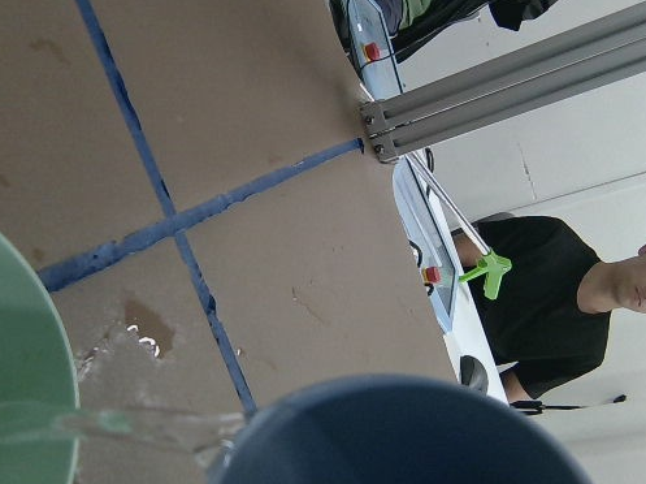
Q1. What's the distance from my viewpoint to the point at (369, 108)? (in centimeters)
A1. Around 64cm.

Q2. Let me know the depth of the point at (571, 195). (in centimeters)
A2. Around 244cm.

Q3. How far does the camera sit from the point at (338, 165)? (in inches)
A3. Around 22in.

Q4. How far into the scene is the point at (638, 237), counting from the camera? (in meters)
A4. Around 2.40m.

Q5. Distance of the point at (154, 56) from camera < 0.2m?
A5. No.

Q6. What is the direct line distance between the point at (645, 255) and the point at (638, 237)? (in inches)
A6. Around 40in.

